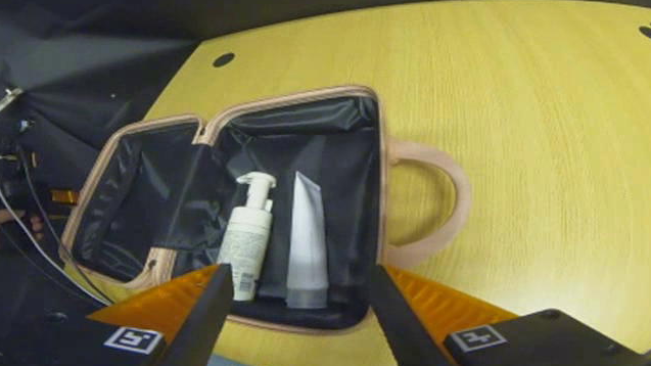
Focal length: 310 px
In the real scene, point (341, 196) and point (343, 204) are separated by 0.011 m, point to point.
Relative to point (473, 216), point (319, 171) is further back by 0.078 m.
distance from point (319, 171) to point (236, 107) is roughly 0.137 m
